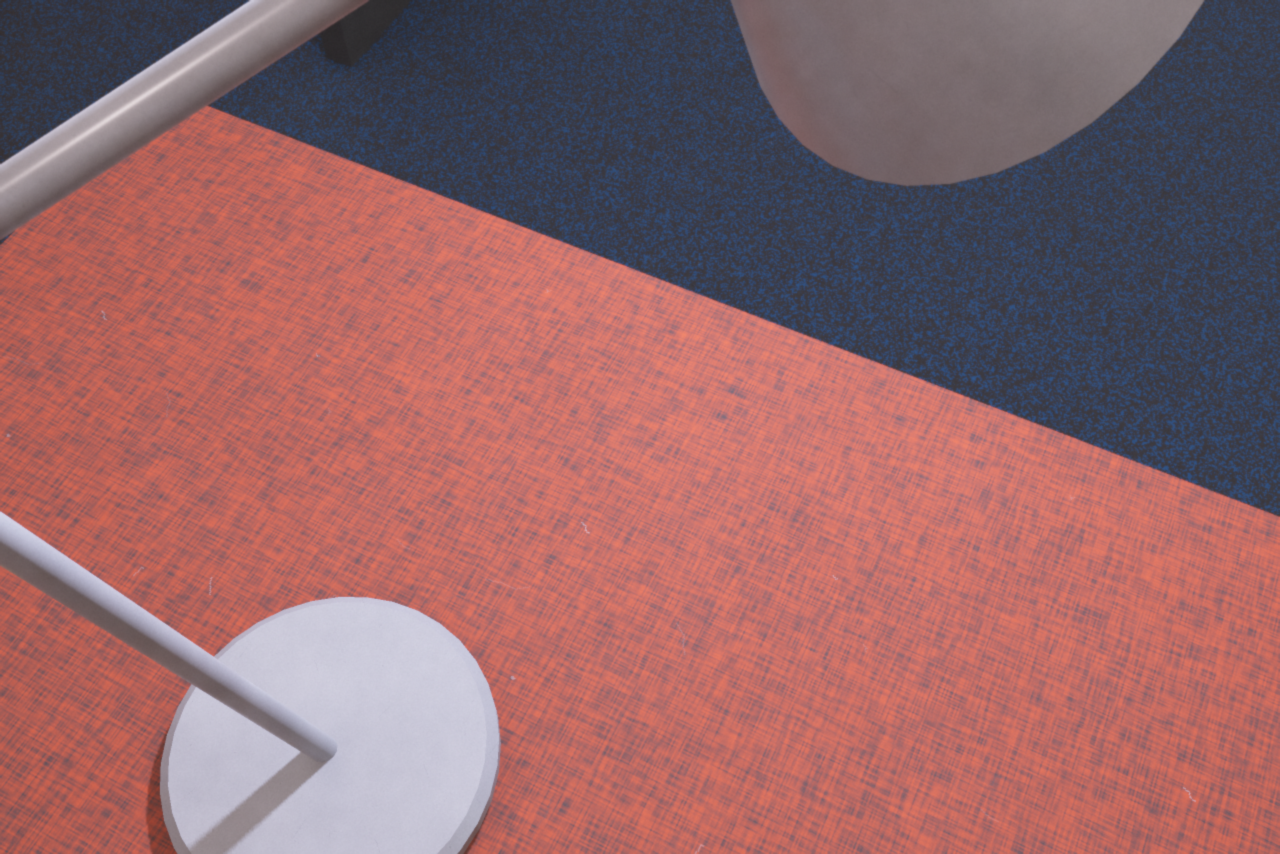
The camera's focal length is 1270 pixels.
- If I'm looking through this camera, how far away is point (x=309, y=774)? Measure in inches. Roughly is fine. Reply in plain English.
- Approximately 21 inches.
- From this vantage point, how far off is point (x=870, y=113)? Measure in inches. Roughly is fine. Reply in plain English.
- About 12 inches.
- Looking at this photo, what's the depth of point (x=824, y=173)? Measure in inches. Roughly is fine. Reply in plain English.
- Roughly 70 inches from the viewpoint.
- Point (x=388, y=807) or point (x=849, y=92): which one is nearer the camera? Reply in plain English.
- Point (x=849, y=92) is in front.
- between point (x=488, y=479) and point (x=389, y=789) which is further from camera
Reply in plain English.
- Point (x=488, y=479), by depth.
